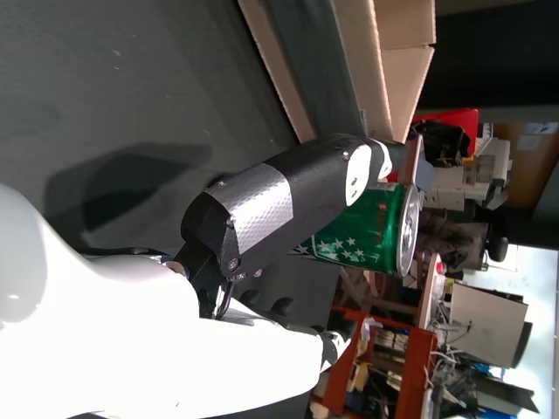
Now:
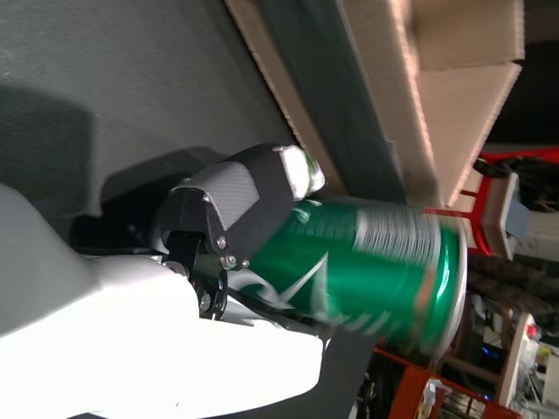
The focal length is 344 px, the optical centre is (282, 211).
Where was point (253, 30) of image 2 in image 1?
[259, 26]
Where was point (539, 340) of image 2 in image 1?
[445, 274]
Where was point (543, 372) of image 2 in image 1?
[449, 300]
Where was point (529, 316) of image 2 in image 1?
[437, 256]
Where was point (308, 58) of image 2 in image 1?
[304, 49]
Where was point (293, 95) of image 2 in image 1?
[287, 76]
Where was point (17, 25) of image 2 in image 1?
[118, 30]
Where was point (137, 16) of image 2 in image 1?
[184, 17]
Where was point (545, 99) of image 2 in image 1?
[439, 69]
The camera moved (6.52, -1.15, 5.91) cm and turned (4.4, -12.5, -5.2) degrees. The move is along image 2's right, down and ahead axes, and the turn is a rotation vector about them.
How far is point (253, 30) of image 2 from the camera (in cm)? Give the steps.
In image 1: (259, 26)
Lens distortion: small
Corrected for the turn = (259, 26) rotated by (-4.4, 12.5, 5.2) degrees = (349, 59)
Shift in x = 349 - 253 = 96 px
Pixels from centre = 349 - 282 = 67 px
Depth = (focal length * move right - pixels from centre * move ahead) / shift = (344 * 6.52 - 67 * 5.91) / 96 = (2242.88 - 395.97) / 96 = 1846.91 / 96 = 19.2 cm
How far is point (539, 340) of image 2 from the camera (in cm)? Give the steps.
In image 1: (445, 274)
Lens distortion: small
Corrected for the turn = (445, 274) rotated by (-4.4, 12.5, 5.2) degrees = (545, 334)
Shift in x = 545 - 539 = 6 px, too small to triangulate
Depth: about 152.1 cm
